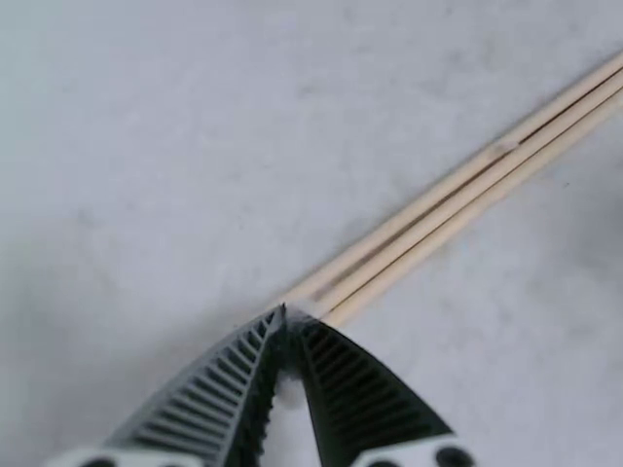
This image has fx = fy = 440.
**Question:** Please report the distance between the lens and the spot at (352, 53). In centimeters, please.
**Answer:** Around 17.9 centimeters.

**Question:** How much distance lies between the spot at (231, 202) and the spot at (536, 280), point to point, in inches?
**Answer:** About 4.2 inches apart.

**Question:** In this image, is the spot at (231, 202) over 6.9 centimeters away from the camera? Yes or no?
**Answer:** yes

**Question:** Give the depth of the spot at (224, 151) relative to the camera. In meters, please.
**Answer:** 0.170 meters from the camera.

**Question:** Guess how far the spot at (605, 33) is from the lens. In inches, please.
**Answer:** I'd estimate 6.7 inches.

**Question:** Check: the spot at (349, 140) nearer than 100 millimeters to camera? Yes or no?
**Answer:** no

